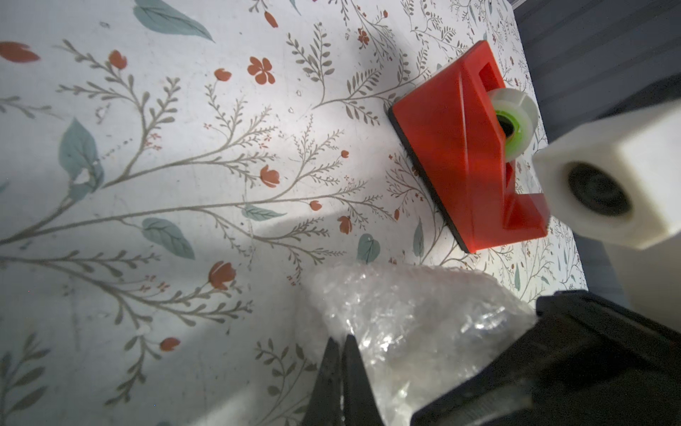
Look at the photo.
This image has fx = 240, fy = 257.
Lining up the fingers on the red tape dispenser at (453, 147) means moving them 8.7 cm right and 4.7 cm up.
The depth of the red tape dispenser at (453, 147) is 18.3 cm.
